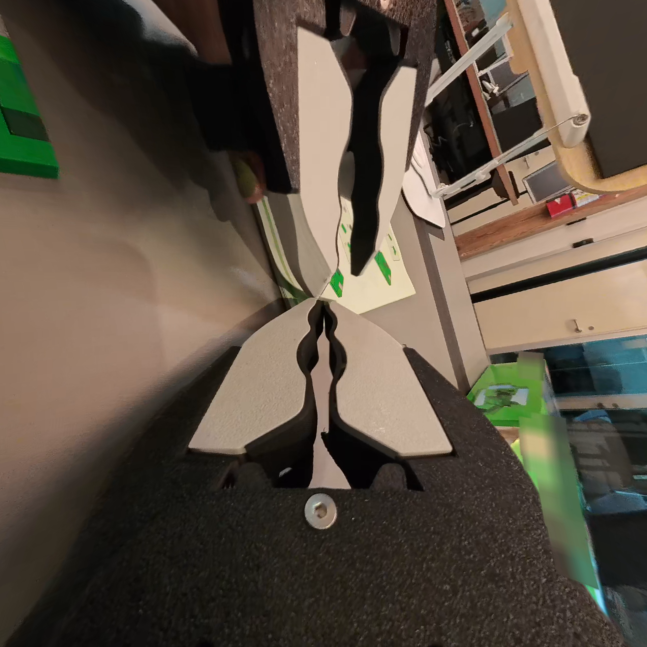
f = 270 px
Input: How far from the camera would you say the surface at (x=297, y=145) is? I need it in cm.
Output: I'd estimate 8.6 cm.
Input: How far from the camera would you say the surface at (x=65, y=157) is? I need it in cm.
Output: I'd estimate 9.0 cm.
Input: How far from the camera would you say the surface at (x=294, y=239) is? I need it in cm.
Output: I'd estimate 10.8 cm.
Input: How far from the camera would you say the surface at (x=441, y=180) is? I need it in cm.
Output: I'd estimate 200.2 cm.
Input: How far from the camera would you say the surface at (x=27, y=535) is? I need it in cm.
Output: I'd estimate 6.7 cm.
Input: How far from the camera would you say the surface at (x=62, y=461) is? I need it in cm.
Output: I'd estimate 7.4 cm.
